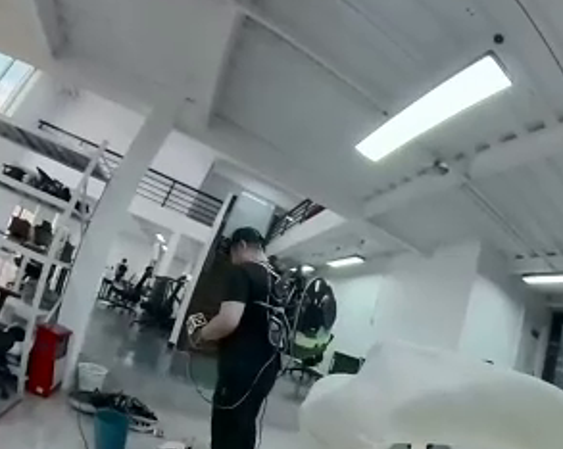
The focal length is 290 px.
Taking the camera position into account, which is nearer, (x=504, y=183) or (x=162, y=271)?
(x=504, y=183)

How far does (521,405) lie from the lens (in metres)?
0.10

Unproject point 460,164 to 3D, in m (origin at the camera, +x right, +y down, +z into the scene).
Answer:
(1.387, -0.579, 2.131)

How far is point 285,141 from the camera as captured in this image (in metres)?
3.26

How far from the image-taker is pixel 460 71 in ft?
3.95

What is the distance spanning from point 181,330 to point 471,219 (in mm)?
4393

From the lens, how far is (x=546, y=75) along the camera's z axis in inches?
47.37

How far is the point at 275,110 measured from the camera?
9.445ft

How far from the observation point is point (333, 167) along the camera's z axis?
332.3 cm

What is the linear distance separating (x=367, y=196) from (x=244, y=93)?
1755mm

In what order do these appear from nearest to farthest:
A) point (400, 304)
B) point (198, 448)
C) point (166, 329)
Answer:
point (198, 448) → point (400, 304) → point (166, 329)

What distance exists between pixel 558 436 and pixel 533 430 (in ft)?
0.06

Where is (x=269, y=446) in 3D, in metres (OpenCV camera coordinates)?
(-0.273, 1.938, 2.264)

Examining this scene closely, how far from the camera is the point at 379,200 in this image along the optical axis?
325.7cm

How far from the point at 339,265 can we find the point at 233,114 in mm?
3084

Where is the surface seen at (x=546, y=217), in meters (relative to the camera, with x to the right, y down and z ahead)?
(2.513, -0.244, 2.109)

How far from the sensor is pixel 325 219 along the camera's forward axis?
14.571ft

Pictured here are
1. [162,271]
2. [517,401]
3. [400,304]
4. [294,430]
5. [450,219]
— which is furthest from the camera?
[162,271]

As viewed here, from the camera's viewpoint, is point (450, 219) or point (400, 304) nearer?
point (450, 219)

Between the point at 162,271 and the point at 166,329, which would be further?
the point at 162,271

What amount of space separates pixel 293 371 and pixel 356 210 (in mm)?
3154

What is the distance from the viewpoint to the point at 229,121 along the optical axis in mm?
3343

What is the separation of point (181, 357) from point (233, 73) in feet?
12.15
